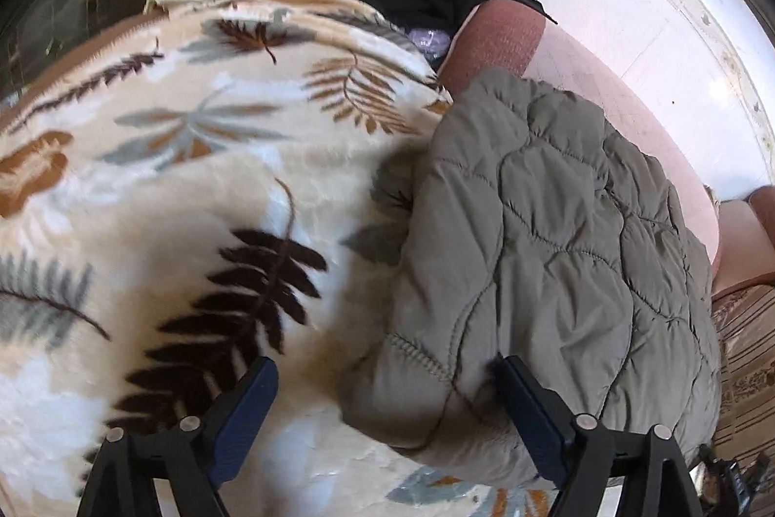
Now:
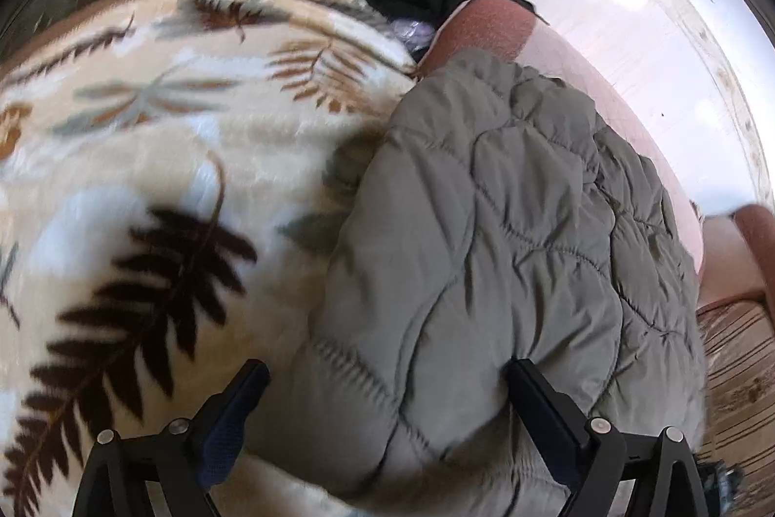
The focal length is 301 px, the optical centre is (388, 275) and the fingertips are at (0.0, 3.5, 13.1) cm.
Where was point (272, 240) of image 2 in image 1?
[337, 251]
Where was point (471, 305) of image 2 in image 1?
[501, 303]
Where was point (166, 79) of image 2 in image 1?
[209, 105]
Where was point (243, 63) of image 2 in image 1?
[281, 86]
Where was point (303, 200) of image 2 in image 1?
[358, 215]
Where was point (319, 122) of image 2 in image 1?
[364, 145]
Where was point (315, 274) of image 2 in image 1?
[376, 277]
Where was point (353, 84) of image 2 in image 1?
[384, 101]
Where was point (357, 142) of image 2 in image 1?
[397, 159]
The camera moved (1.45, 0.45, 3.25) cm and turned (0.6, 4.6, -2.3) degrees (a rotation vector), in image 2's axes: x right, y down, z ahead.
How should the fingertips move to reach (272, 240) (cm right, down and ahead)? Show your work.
Same point in image 1: (337, 251)
Lens distortion: too large to triangulate
Depth by eye ≈ 14.3 cm
Right of the camera ≈ -5.9 cm
Down from the camera ≈ -1.8 cm
Offset = (right, down, depth) - fingertips = (-5.9, -1.8, 14.3) - (0.0, 3.5, 13.1) = (-5.9, -5.3, 1.2) cm
Between the fingers? no
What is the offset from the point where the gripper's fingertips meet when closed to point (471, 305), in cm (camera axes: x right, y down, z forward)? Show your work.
Same point in image 1: (501, 303)
Lens distortion: small
Corrected for the turn = (501, 303) rotated by (-0.6, -4.6, 2.3) degrees = (473, 309)
Disparity in y = 309 - 305 = 4 px, too small to triangulate
Depth by eye ≈ 11.2 cm
Right of the camera = (x - centre x) * depth / focal length = (471 - 388) * 11.2 / 301 = 3.1 cm
Down from the camera = (y - centre y) * depth / focal length = (305 - 275) * 11.2 / 301 = 1.1 cm
Offset = (right, down, depth) - fingertips = (3.1, 1.1, 11.2) - (0.0, 3.5, 13.1) = (3.1, -2.4, -1.9) cm
Between the fingers? no
